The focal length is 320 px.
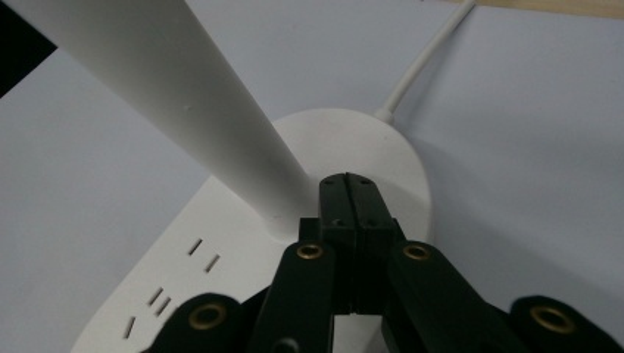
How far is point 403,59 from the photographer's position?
18.4 cm

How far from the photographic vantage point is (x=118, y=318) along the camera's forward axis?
0.13 m

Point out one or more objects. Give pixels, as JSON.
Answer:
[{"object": "white cord", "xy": [423, 62]}]

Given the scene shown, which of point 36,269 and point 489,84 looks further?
point 36,269

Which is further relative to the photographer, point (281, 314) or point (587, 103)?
point (587, 103)

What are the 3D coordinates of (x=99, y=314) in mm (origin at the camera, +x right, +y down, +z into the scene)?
(-90, 58, 135)

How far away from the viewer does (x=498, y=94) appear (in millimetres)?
152

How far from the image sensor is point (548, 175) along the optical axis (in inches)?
5.01

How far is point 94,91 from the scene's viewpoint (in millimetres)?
303

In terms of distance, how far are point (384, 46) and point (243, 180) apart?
0.14m

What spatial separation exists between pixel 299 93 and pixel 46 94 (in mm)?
313

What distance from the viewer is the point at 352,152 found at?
13.0cm

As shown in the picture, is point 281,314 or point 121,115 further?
point 121,115

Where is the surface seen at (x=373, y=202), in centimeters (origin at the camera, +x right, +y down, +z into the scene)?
(1.6, 0.7, 8.2)

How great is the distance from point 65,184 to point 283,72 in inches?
7.50

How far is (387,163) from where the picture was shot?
0.12 metres

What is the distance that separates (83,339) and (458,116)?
193 millimetres

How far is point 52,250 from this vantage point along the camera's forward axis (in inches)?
8.42
